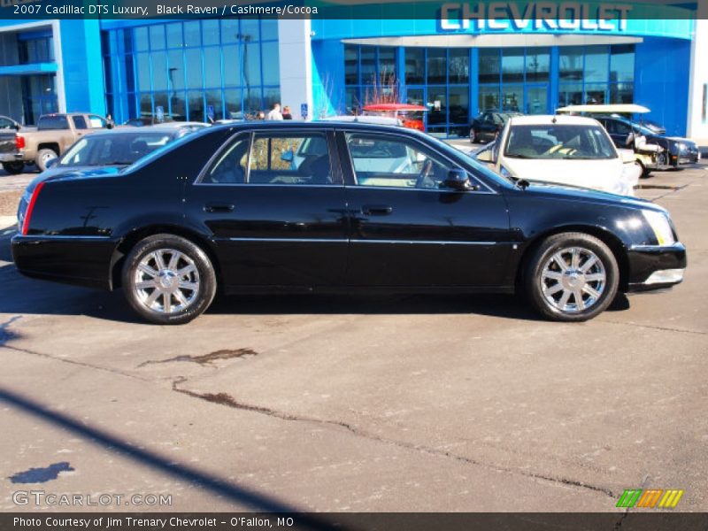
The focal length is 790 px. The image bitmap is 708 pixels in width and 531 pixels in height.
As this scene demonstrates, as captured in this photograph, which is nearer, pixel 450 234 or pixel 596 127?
pixel 450 234

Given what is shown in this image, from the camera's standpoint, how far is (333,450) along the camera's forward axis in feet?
13.6

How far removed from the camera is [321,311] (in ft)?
23.0

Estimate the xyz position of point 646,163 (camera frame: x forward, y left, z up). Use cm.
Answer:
(2017, -742, 259)

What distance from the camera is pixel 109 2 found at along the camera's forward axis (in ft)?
128

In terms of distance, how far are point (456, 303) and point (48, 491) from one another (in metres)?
4.26

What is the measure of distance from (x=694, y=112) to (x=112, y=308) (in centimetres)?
3693

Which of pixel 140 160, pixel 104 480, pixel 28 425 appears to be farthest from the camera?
pixel 140 160

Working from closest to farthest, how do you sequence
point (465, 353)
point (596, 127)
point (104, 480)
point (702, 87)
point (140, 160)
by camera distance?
point (104, 480), point (465, 353), point (140, 160), point (596, 127), point (702, 87)

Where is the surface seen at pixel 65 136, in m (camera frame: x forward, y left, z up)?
(23.38, 8.47, 3.79)

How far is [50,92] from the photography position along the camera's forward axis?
46.8m

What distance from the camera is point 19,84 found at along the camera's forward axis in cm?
4912

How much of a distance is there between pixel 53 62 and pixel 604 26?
96.7 ft

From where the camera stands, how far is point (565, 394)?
490 cm

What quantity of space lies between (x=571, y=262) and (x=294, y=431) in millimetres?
3117

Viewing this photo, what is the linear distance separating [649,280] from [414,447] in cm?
327

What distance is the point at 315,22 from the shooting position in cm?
3294

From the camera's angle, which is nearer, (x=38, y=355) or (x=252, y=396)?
(x=252, y=396)

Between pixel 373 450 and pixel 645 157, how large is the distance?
710 inches

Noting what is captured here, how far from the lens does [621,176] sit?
10.7 metres

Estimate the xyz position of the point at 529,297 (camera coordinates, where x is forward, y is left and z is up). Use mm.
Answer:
(6484, -1433, -264)

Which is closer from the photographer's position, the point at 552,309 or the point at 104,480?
the point at 104,480

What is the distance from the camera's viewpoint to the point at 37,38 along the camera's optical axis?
4597 cm
